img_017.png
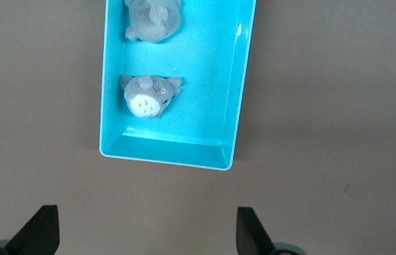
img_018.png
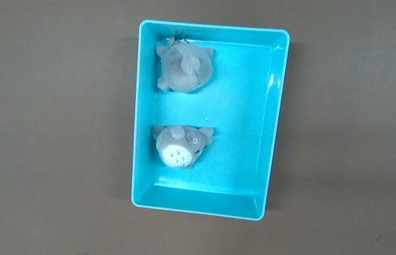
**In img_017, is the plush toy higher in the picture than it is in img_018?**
yes

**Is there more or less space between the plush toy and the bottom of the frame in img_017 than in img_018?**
more

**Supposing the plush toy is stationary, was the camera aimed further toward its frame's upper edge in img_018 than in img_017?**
yes

